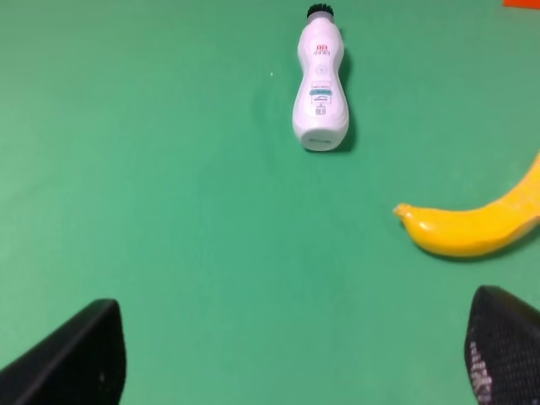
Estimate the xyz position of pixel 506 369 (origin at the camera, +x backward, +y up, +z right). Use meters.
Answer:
(-0.094, -0.031, 0.043)

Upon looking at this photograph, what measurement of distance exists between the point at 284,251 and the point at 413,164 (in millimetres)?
138

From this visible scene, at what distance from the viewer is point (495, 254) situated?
40.6cm

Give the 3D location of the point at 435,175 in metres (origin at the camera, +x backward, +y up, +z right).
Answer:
(-0.441, 0.021, 0.142)

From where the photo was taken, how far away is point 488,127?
1.510ft

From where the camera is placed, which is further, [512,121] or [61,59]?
[61,59]

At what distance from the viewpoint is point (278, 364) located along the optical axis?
0.38 metres

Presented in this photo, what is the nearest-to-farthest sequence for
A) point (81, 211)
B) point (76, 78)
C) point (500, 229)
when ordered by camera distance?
point (500, 229) → point (81, 211) → point (76, 78)

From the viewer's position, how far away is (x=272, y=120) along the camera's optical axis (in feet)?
1.57

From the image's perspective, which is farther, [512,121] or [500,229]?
[512,121]

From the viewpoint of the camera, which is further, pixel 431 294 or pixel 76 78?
pixel 76 78

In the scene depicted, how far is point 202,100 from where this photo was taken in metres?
0.49

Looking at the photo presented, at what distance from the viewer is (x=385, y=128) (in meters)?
0.47

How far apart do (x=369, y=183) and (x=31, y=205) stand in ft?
0.97

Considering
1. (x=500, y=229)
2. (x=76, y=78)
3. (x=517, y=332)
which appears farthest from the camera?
(x=76, y=78)

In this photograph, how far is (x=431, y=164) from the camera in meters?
0.45

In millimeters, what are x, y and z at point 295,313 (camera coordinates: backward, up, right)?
(-393, -87, 20)

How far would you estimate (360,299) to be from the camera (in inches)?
15.55

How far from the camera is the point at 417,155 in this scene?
17.77 inches

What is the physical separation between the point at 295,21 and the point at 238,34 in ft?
0.20

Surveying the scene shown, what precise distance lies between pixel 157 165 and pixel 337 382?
0.784ft

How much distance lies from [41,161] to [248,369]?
10.54 inches

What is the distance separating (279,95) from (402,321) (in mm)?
235
